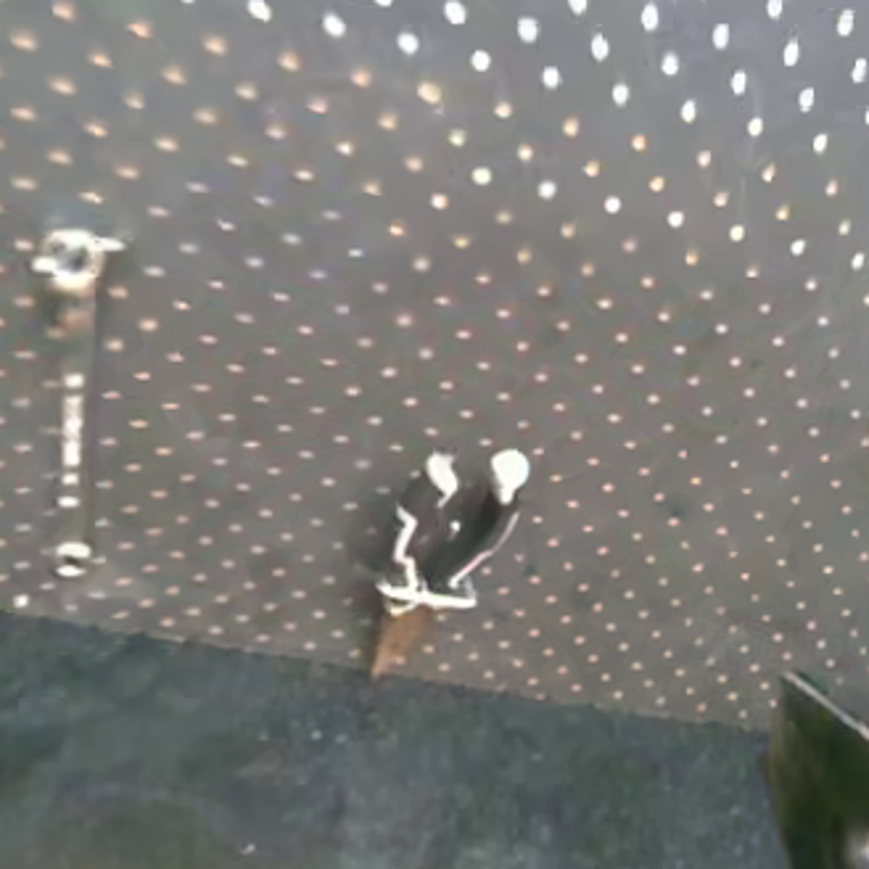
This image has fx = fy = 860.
- I'm trying to aim at the perforated pegboard at pixel (592, 202) — tell me the sideways and up/down shift. [inches] Use signs: + is left and up.
= (-3.2, 0.1)
- How far should the end effector advance along its axis to be level with the perforated pegboard at pixel (592, 202), in inches?
= 10.0
- Does the wrench at pixel (69, 265) lie left or right of the jaws?
= left
- How far in front of the tool tip does the wrench at pixel (69, 265) sit along the tool axis, ignoring sideways offset, in inches?
= 9.4
